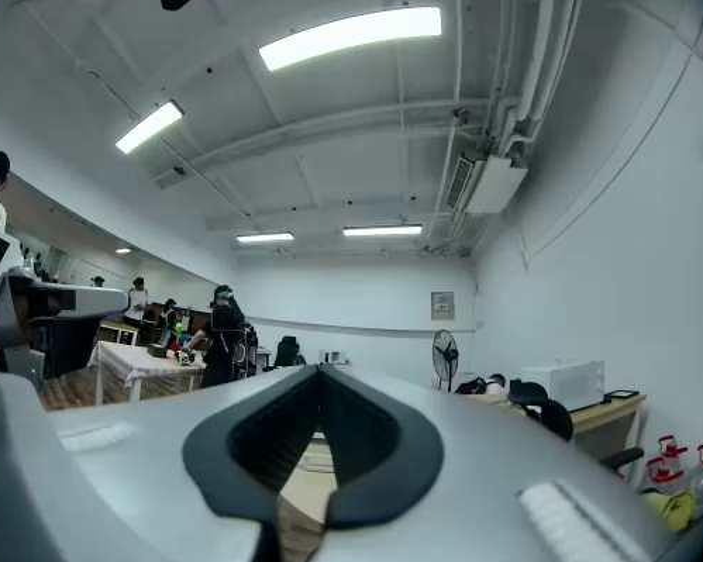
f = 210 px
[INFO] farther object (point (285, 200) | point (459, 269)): point (459, 269)
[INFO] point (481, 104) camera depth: 1.66 m
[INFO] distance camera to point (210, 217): 4.00 m
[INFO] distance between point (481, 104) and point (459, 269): 3.29 m
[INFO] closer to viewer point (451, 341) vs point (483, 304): point (451, 341)
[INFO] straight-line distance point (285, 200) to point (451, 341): 3.64 m
